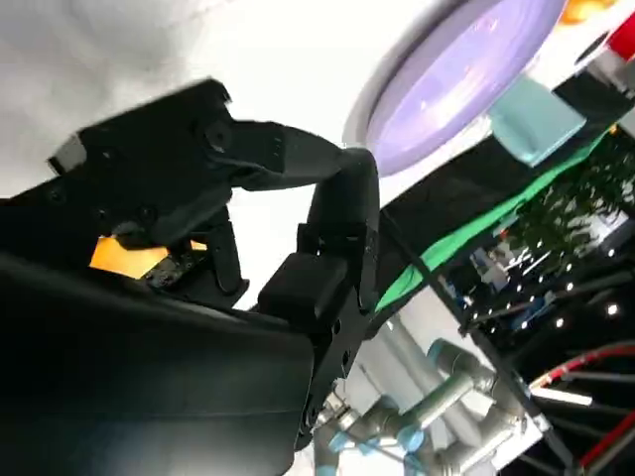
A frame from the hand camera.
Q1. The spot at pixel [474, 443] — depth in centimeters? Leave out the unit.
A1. 151

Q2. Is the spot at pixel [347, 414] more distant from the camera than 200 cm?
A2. no

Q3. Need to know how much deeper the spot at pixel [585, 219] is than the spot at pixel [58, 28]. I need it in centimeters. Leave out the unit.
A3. 403

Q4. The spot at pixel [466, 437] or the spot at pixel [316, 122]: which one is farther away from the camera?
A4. spot at pixel [466, 437]

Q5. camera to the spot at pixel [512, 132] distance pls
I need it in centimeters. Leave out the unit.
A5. 47

